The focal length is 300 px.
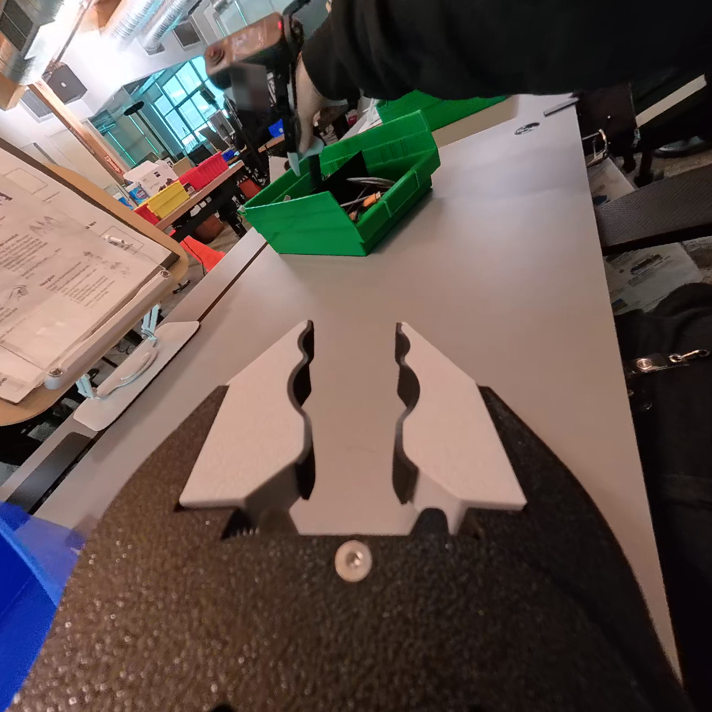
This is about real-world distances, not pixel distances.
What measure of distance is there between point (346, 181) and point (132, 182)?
2.383 metres

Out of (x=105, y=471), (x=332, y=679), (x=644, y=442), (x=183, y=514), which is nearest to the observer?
(x=332, y=679)

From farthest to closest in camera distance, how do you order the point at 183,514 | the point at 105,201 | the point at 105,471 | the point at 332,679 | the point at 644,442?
the point at 105,201, the point at 105,471, the point at 644,442, the point at 183,514, the point at 332,679

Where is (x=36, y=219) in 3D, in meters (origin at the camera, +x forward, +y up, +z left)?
(0.401, 0.183, 0.429)

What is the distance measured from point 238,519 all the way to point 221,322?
50.5 centimetres

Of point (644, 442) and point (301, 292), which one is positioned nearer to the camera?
point (644, 442)

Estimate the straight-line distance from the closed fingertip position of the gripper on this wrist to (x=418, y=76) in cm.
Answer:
30.6

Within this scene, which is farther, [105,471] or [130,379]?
[130,379]

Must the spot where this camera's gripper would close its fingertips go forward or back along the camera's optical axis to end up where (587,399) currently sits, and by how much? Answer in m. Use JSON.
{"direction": "forward", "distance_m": 0.031}

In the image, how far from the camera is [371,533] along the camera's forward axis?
188 millimetres

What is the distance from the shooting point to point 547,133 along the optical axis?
0.439 metres

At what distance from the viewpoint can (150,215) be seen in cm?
169.8

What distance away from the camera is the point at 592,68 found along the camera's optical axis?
238mm

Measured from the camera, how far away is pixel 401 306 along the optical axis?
32.3cm

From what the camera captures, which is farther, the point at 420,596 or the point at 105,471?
the point at 105,471

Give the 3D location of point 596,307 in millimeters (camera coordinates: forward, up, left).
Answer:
(221, 36, -178)

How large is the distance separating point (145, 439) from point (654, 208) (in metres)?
0.623

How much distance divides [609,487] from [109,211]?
0.658 metres

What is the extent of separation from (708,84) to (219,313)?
1.198m

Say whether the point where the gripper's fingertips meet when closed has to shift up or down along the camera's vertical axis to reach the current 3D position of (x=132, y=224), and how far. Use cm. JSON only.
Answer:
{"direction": "up", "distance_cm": 19.3}

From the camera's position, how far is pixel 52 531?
22.4 cm

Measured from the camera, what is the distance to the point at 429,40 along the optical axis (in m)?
0.265

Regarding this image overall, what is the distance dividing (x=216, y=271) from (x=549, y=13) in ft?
2.310

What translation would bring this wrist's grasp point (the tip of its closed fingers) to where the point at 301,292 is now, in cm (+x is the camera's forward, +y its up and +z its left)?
(29.8, 8.1, 8.2)

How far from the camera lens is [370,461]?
22.0 cm

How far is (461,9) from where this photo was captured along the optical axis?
0.241m

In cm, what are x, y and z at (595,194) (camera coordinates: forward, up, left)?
(54.0, 29.2, -43.2)
